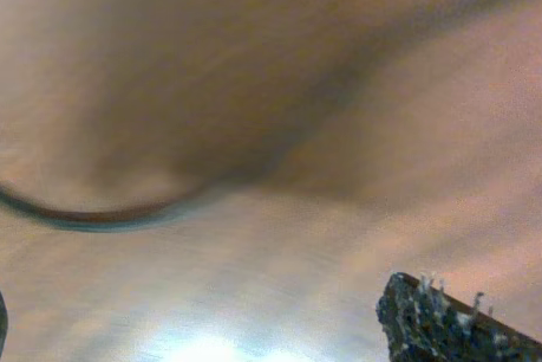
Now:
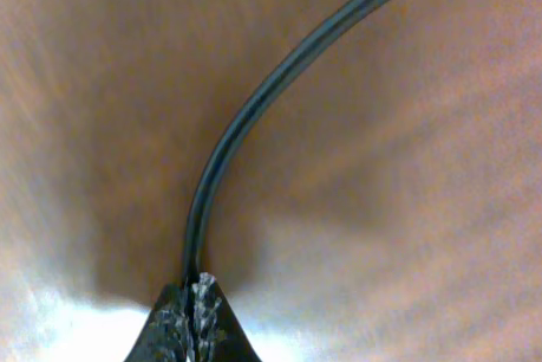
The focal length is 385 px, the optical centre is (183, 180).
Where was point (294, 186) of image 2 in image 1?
[97, 168]
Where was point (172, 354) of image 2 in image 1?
on the gripper
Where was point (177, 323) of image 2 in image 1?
on the gripper
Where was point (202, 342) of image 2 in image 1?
on the gripper
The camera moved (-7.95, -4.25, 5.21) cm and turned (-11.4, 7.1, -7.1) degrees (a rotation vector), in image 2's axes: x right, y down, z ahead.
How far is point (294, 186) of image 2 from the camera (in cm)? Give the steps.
Same point in image 1: (97, 168)
Lens distortion: small
Without the rotation = (97, 168) rotated by (11.4, -7.1, 7.1) degrees = (49, 73)
Parallax in x = 49 - 294 = -245 px
Pixels from centre = 49 - 183 = -134 px
Depth = (focal length · move right - pixels from centre · move ahead) / parallax = (385 · (-7.95) - (-134) · 5.21) / (-245) = (-3060.75 - (-698.14)) / (-245) = -2362.61 / (-245) = 9.6 cm
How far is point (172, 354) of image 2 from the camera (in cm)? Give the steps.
Same point in image 1: it moves with the camera, so can't triangulate
Estimated depth ≈ 6.9 cm
